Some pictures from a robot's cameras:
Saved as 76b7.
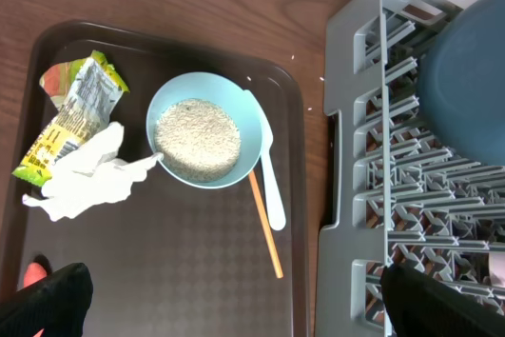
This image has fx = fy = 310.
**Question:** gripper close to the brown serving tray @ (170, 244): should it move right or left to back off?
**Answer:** right

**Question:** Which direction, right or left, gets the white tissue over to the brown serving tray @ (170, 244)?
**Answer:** right

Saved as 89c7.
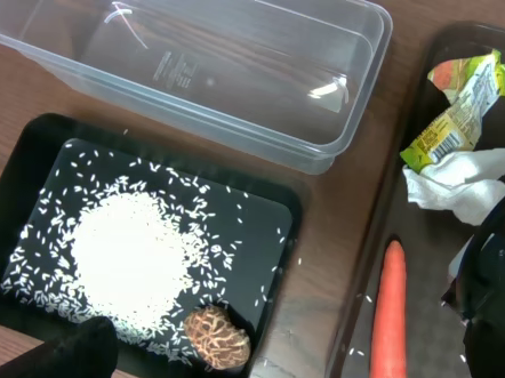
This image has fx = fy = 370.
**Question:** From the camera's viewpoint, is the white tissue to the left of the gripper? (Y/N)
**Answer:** N.

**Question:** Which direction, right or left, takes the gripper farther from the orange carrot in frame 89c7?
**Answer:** left

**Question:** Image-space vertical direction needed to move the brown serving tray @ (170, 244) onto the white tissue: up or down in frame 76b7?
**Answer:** up

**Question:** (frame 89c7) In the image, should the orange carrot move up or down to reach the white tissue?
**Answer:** up

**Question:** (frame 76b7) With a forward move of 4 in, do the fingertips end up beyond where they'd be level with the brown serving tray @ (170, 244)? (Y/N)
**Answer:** N.

